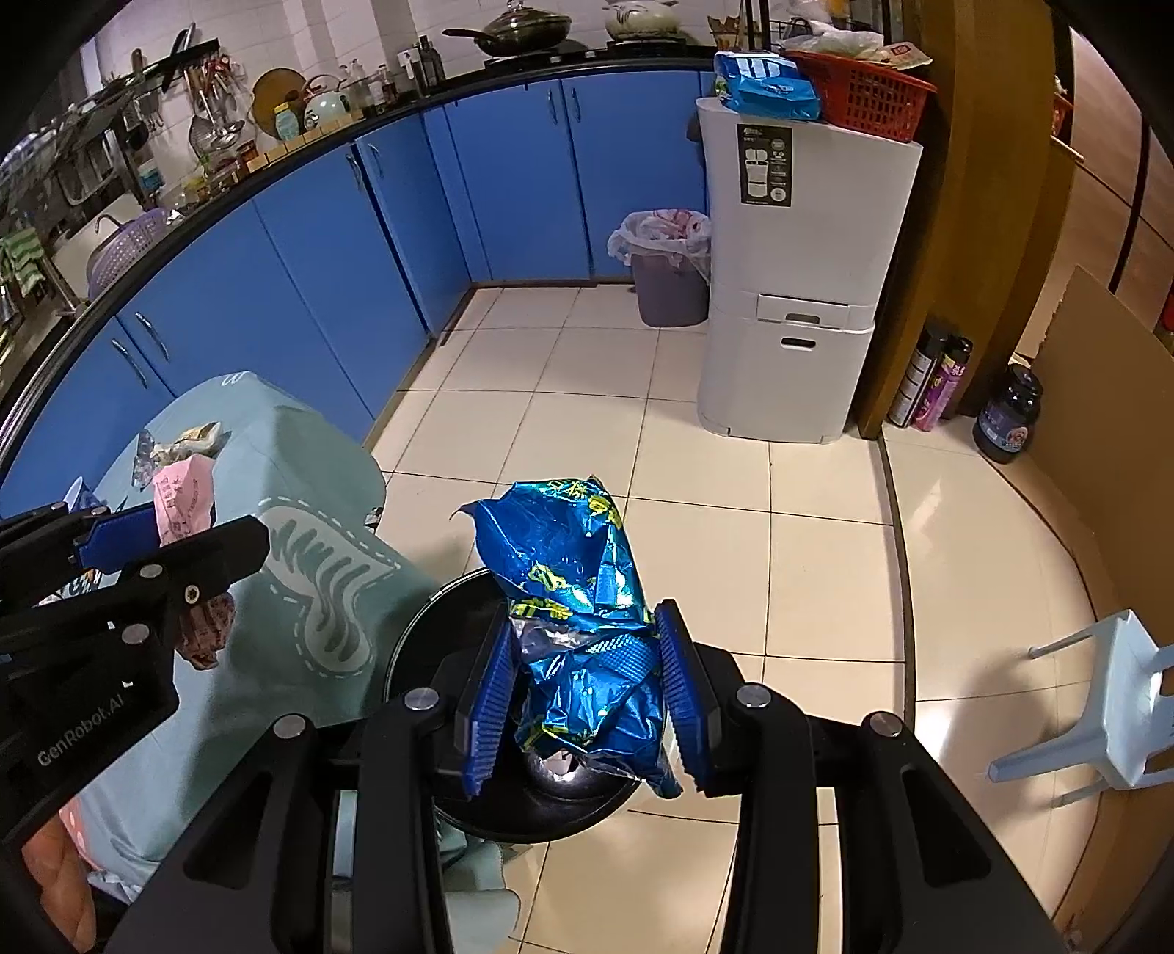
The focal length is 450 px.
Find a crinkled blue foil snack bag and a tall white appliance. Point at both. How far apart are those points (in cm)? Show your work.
Crinkled blue foil snack bag: at (552, 541), depth: about 11.5 cm
Tall white appliance: at (808, 203), depth: about 51.0 cm
Gap in the image plane: about 56.8 cm
Depth gap = 51.0 - 11.5 = 39.5 cm
Distance = sqrt(gap in the image plane^2 + depth gap^2) = sqrt(56.8^2 + 39.5^2) = 69.2 cm
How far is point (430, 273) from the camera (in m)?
1.218
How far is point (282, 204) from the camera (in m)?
0.634
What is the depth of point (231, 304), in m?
0.598
